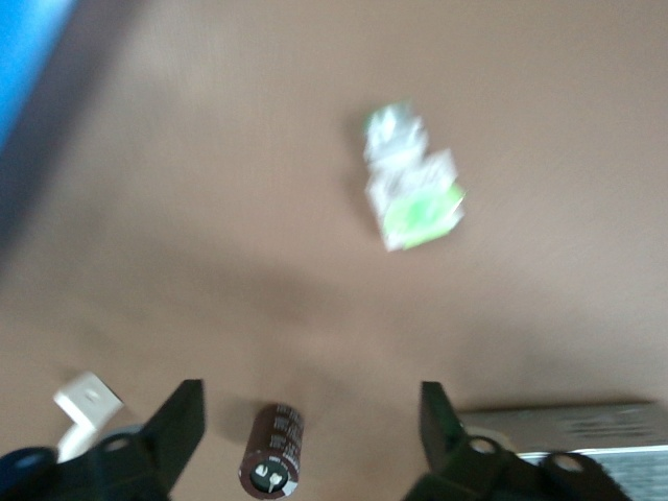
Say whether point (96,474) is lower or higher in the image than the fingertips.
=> lower
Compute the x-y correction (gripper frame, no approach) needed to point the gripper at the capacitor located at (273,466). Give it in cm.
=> left 2 cm, down 4 cm
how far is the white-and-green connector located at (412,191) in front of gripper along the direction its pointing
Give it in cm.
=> 3 cm
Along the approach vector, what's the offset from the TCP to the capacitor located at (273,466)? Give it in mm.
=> 28 mm
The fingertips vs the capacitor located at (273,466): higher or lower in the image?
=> higher
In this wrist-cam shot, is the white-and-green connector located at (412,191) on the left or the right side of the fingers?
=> right
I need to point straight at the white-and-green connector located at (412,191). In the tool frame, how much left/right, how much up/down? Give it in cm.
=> right 4 cm, up 9 cm
